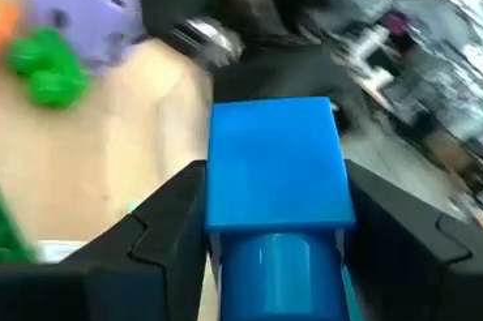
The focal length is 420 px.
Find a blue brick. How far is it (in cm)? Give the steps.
Pixel: (280, 192)
Opposite edges: (207, 167), (343, 163)
Size in pixels = √((343 − 207)² + (167 − 163)²) = 136 px
True size ≈ 3.0 cm
Distance = focal length × true size ÷ size in pixels = 420 × 3.0 ÷ 136 = 9.3 cm
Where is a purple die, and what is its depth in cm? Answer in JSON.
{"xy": [82, 1], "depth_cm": 34.7}
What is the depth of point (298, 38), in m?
0.196
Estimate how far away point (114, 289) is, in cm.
4.2
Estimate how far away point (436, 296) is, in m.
0.059
